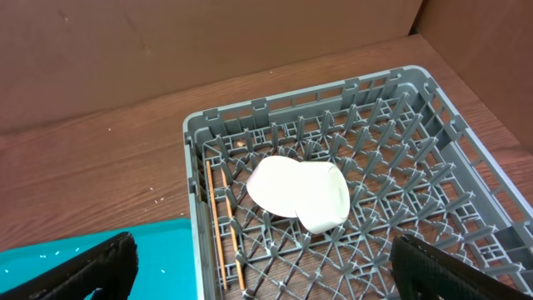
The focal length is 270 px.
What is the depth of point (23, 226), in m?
0.538
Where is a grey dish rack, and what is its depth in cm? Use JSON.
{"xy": [376, 122], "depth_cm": 58.5}
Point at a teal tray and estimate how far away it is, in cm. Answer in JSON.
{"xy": [165, 282], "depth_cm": 46.0}
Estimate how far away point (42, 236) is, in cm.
52.4
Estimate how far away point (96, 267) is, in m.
0.072
